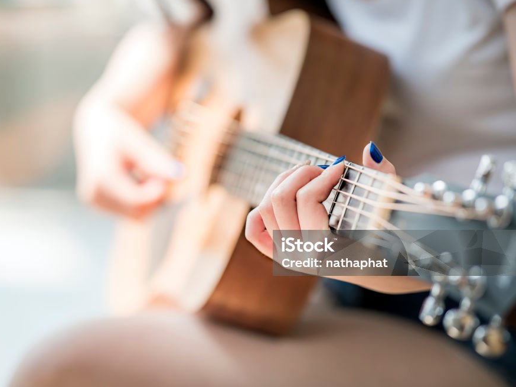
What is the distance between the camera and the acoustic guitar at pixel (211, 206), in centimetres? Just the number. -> 107.4
